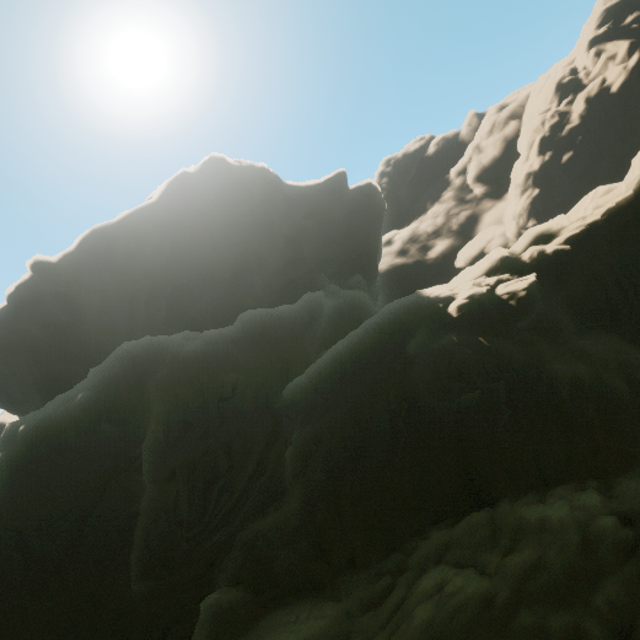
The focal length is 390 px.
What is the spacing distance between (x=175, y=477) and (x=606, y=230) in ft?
80.4

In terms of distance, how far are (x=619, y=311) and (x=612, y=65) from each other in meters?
55.2

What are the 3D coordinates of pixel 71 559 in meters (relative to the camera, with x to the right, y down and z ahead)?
(-11.00, 10.60, 19.12)

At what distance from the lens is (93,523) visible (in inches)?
781

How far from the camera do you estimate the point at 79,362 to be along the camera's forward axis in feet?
133

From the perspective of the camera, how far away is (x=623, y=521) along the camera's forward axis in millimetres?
11077

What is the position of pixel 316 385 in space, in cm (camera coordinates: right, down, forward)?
(-13, 316, 1977)

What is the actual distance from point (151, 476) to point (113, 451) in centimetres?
314

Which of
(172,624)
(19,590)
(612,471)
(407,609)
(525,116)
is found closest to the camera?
(407,609)

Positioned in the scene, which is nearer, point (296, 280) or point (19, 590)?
point (19, 590)

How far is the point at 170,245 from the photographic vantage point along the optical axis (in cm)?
3747

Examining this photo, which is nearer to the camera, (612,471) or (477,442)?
(612,471)

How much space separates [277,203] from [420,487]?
3551 centimetres

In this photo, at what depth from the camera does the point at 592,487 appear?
42.0 feet

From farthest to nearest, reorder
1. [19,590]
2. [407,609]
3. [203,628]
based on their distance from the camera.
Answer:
1. [19,590]
2. [203,628]
3. [407,609]

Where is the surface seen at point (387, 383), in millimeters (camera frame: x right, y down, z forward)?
(3289, 3018, 18949)

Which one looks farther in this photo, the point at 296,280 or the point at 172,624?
the point at 296,280

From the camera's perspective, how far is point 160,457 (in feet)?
60.8

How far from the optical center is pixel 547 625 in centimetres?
979

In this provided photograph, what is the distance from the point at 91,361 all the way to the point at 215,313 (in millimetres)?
13418

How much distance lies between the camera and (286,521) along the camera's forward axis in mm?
19083

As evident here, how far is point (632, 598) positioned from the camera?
922 cm

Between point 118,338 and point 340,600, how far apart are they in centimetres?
3280
